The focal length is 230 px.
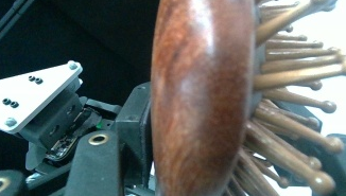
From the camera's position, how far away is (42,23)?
96.3 cm

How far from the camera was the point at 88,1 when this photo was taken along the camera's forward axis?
0.999m

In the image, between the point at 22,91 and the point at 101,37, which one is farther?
the point at 101,37

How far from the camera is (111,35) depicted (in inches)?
43.21

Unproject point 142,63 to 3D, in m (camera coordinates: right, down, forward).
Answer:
(-0.156, -0.178, 1.207)

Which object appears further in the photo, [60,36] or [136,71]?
[136,71]

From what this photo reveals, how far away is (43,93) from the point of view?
0.542 feet

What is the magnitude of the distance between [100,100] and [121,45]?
304mm

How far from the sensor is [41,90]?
16.6 centimetres

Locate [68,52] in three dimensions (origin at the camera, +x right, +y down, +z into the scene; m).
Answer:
(-0.469, -0.207, 1.055)

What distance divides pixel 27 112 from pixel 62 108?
0.098ft

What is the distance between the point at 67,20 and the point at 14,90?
962 mm

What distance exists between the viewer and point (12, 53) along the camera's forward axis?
95.3 cm

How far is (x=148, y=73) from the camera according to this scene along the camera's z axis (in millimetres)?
1238

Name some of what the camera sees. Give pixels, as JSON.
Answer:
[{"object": "wooden bristles", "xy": [300, 75]}]

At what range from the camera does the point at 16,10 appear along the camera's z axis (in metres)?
0.898

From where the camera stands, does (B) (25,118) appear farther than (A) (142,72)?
No

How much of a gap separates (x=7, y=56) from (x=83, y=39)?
29.4cm
